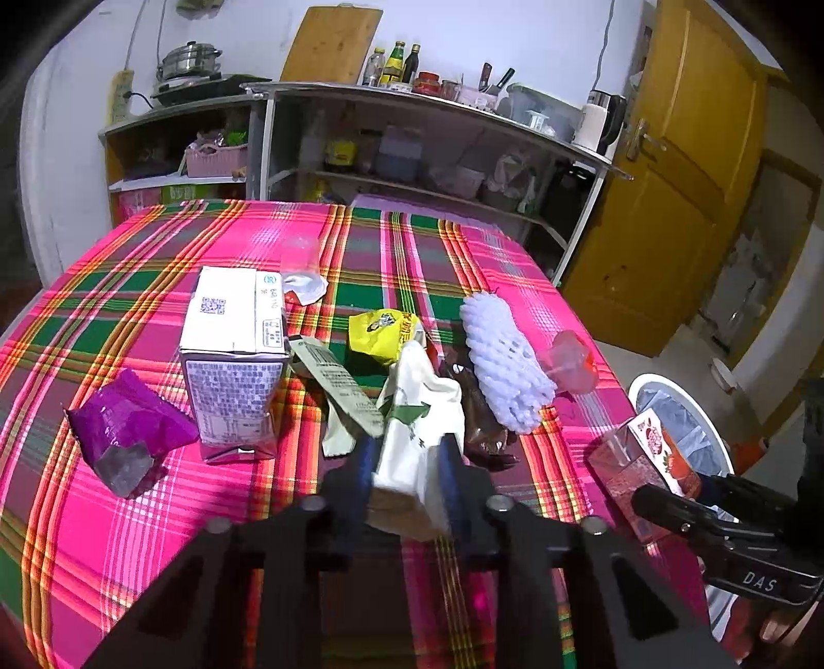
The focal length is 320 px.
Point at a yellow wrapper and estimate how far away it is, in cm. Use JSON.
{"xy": [379, 333], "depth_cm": 17.7}
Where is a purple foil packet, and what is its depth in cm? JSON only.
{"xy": [144, 426], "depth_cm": 10.0}
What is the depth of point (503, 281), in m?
0.317
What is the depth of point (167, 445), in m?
0.115
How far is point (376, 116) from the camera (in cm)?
90.3
